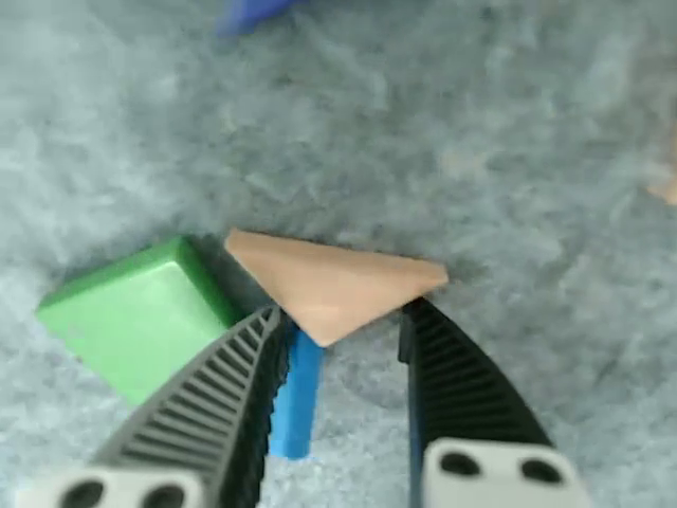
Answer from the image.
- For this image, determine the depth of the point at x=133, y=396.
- 12.0 centimetres
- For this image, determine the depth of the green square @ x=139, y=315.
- 10.4 centimetres
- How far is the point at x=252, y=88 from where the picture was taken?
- 8.9 centimetres
